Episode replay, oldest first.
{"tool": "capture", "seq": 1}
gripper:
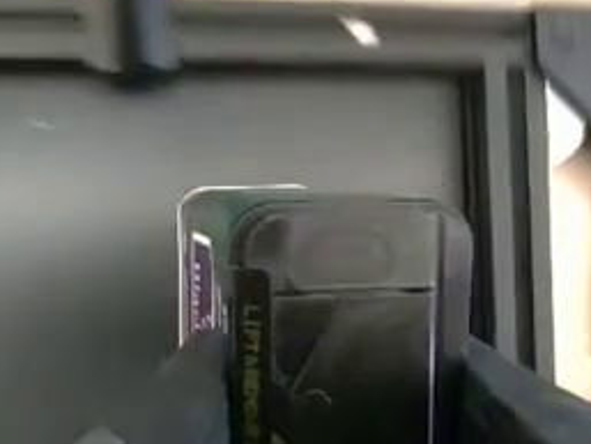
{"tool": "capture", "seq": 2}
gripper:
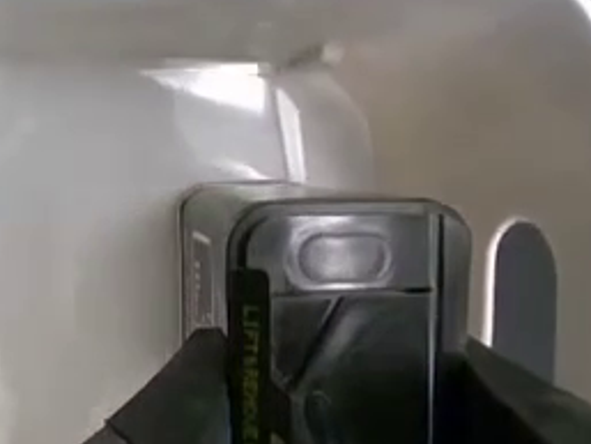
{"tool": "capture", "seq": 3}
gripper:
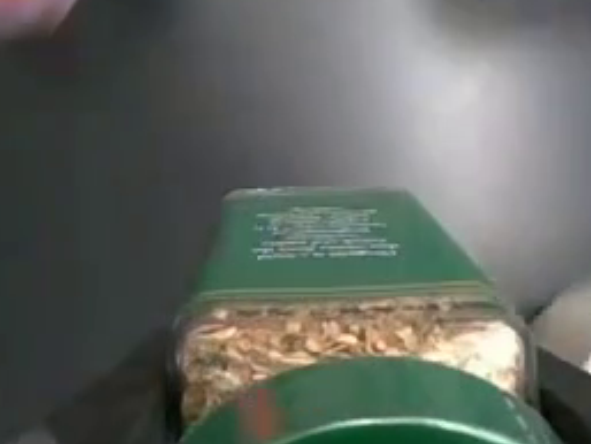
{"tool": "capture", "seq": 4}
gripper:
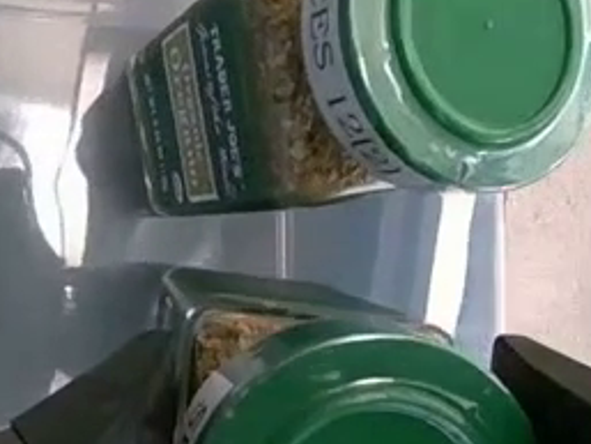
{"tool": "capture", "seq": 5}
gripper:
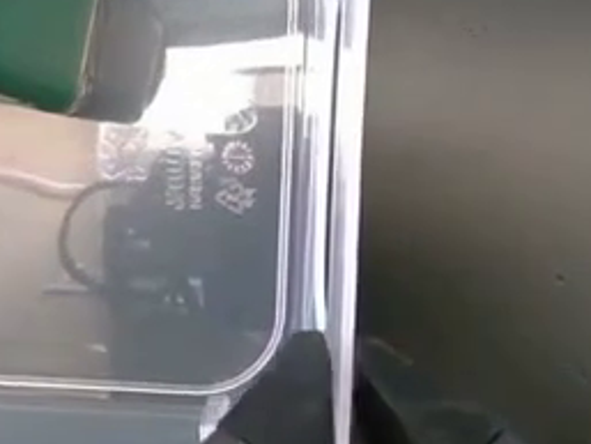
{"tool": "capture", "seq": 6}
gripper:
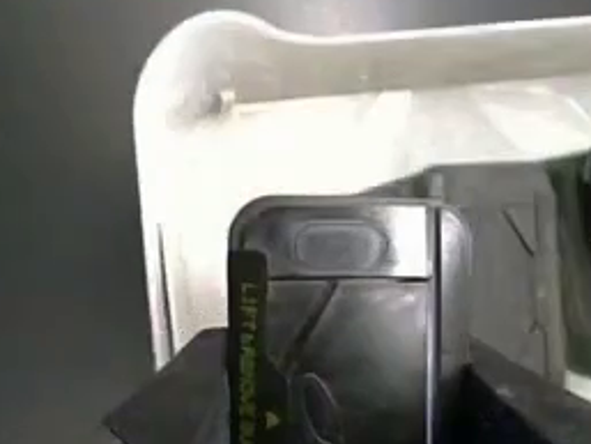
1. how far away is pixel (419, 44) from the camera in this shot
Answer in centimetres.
21.1 cm
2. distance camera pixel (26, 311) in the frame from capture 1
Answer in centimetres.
22.8 cm
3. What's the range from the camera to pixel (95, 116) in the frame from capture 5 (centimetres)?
17.4 cm
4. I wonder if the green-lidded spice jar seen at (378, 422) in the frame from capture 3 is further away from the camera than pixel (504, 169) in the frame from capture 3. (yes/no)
no
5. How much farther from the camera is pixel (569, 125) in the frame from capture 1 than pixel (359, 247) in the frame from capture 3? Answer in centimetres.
15.3 cm
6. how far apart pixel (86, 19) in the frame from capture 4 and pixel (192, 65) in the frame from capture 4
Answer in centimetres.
6.3 cm
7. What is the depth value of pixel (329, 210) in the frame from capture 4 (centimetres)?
21.3 cm
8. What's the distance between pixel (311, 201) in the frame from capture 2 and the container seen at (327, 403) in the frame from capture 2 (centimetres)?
2.4 cm
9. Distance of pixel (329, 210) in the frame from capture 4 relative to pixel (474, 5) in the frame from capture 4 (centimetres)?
12.3 cm
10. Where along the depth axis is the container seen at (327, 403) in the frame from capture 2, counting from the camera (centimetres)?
8.7 cm
